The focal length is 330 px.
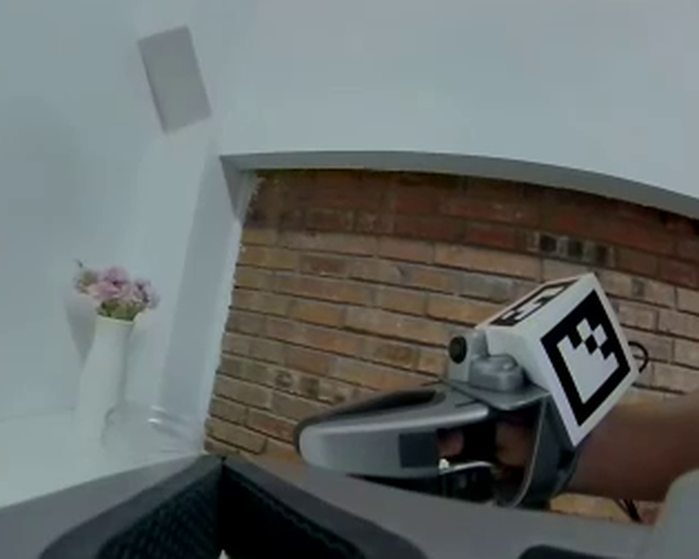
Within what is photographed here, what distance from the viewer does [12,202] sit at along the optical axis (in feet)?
1.164

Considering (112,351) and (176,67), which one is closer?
(112,351)

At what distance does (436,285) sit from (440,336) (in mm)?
110

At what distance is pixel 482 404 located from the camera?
0.183m

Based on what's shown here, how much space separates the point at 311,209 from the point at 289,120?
0.724ft

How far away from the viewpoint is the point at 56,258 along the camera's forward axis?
0.457m

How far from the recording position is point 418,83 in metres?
0.697

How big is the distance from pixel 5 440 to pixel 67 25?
78.2 centimetres

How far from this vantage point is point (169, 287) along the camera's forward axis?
640mm

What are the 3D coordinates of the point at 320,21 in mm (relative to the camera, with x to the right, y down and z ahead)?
(-26, -650, 756)

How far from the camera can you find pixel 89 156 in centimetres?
50.6

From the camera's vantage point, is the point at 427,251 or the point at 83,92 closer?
the point at 83,92

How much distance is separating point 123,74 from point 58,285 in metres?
0.489

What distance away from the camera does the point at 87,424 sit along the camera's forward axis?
43.9 cm

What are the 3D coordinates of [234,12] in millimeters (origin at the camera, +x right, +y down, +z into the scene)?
(-238, -701, 714)

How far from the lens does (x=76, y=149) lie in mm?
473

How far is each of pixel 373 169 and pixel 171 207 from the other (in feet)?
1.610

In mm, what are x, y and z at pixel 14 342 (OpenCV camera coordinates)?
(-563, 108, 376)

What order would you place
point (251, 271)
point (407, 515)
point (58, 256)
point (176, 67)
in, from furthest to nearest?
point (251, 271)
point (176, 67)
point (58, 256)
point (407, 515)

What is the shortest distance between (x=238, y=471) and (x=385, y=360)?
690 mm

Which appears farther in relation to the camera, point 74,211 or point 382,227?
point 382,227

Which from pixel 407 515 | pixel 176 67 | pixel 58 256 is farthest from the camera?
pixel 176 67

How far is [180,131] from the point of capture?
0.700 meters
